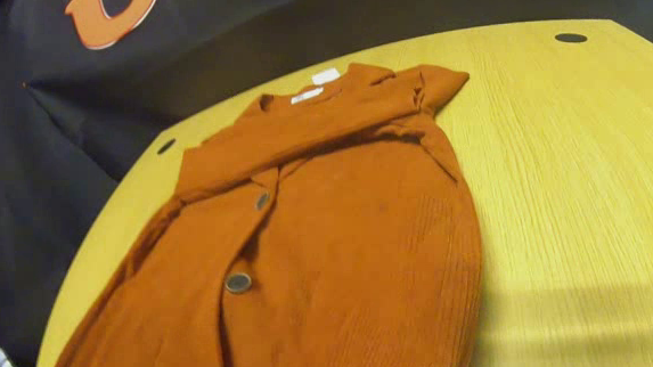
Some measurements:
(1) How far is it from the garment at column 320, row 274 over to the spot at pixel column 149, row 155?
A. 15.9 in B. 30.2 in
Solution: B
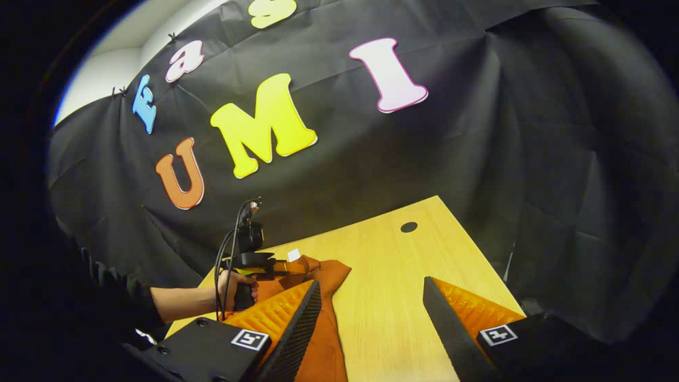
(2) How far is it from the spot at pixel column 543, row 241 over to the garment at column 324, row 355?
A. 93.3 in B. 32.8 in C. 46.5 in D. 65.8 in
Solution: B
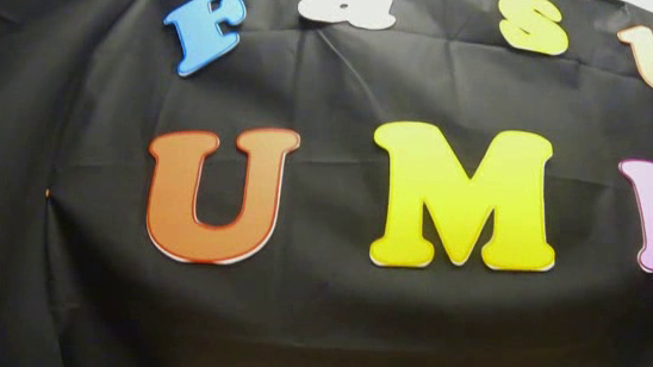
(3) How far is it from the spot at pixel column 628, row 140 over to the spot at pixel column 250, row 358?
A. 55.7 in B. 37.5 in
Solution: B
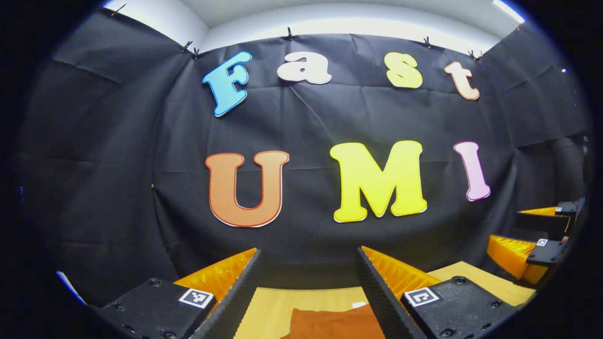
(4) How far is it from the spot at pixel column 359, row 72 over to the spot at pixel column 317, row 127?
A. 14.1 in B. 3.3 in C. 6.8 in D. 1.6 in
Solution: A
